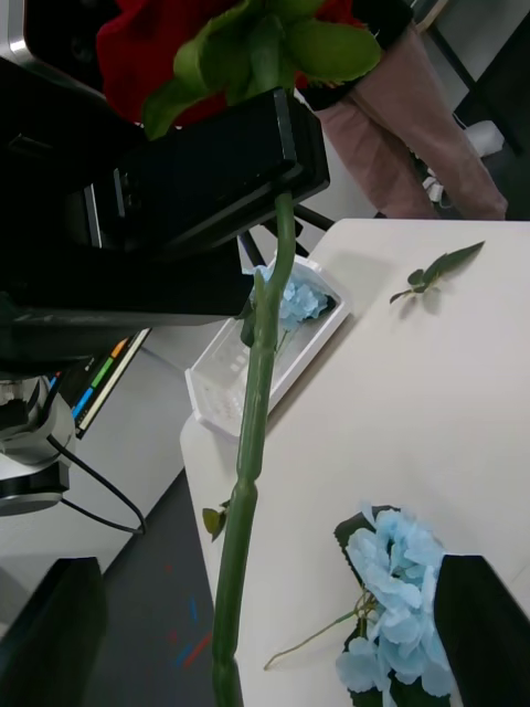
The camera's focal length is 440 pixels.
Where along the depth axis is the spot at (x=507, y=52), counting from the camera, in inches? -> Maybe 94.4 in.
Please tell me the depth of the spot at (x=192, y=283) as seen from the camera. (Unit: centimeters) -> About 16.3 cm.
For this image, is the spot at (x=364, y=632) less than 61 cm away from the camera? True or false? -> true
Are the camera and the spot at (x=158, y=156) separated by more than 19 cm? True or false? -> false
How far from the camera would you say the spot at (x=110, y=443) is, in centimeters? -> It's roughly 265.5 cm from the lens.
